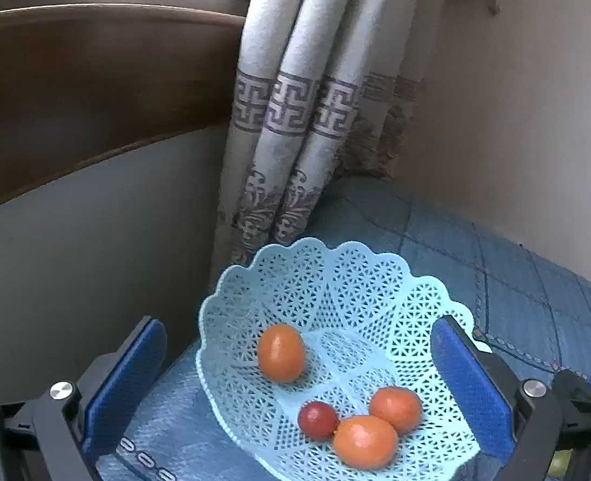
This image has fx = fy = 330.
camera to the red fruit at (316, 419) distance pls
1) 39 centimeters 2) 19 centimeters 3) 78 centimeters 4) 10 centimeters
2
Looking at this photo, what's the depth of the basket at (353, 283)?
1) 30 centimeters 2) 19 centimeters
1
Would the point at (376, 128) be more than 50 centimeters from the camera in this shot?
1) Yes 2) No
1
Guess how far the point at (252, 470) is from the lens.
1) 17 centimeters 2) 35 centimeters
1
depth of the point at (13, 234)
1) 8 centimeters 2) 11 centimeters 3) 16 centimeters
3
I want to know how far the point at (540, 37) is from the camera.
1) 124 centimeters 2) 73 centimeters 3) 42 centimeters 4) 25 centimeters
2
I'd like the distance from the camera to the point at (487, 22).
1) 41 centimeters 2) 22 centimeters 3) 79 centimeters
3
